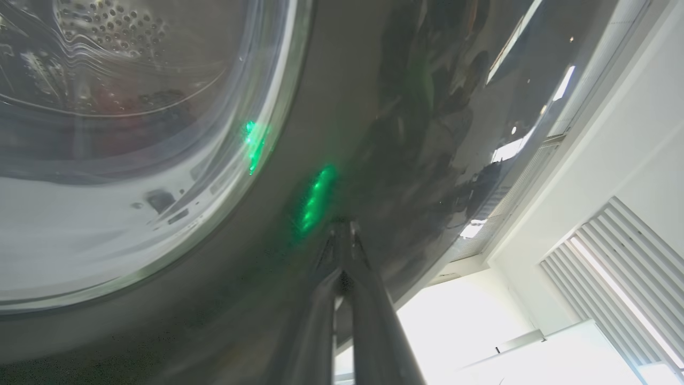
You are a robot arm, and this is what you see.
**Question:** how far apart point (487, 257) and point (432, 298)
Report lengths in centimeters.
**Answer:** 65.0cm.

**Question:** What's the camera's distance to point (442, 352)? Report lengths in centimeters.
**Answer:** 179.6cm.

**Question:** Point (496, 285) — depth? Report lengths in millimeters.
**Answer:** 2120mm.

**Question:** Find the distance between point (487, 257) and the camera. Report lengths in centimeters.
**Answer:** 226.8cm.

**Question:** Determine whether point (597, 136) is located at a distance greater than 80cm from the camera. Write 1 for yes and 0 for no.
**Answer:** 1

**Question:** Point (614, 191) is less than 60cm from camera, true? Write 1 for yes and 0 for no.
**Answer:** 0

